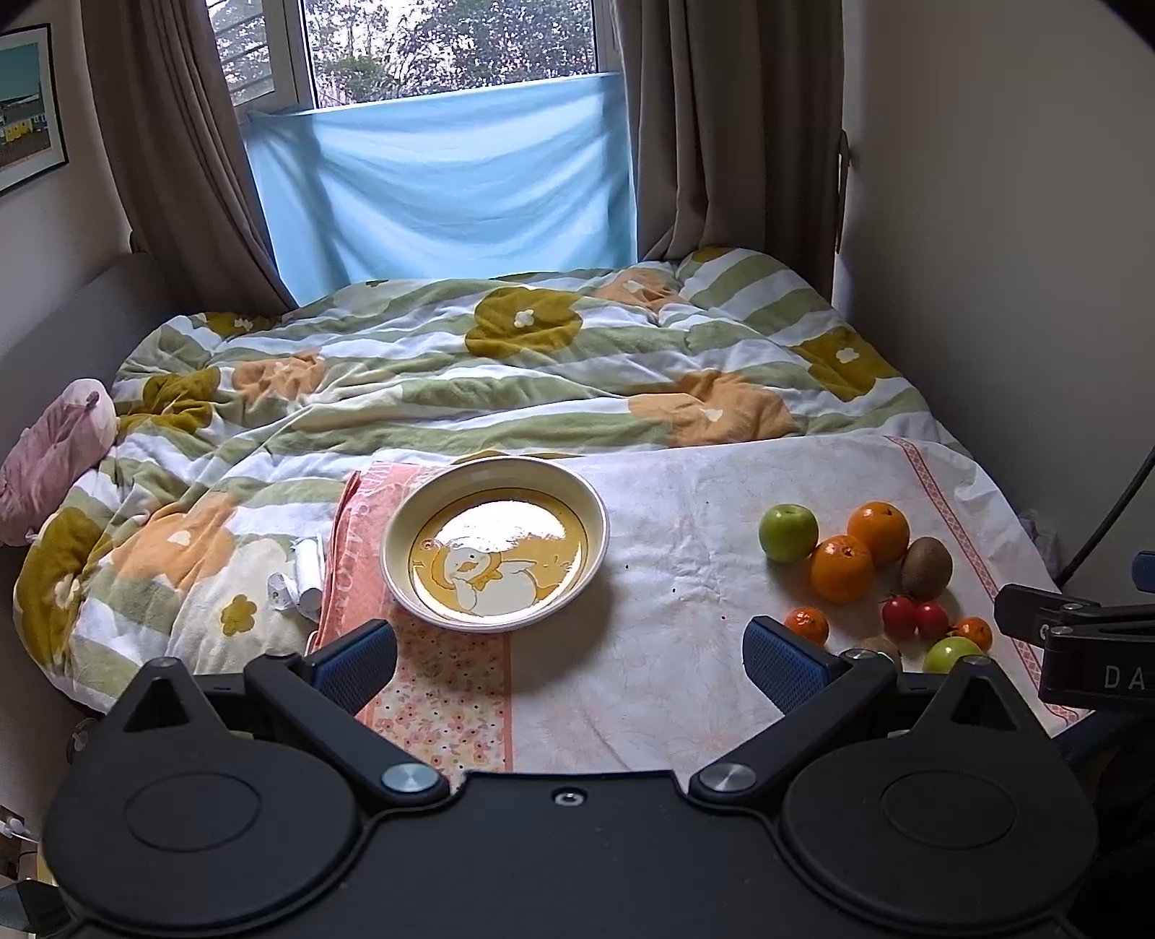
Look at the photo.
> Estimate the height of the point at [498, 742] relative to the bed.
About 0.0 in.
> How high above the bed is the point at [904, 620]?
About 0.7 in.
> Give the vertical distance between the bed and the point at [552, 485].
About 0.8 in.
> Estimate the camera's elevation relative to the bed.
About 14.4 in.
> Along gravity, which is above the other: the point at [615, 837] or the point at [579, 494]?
The point at [615, 837].
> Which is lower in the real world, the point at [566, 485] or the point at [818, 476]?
The point at [818, 476].
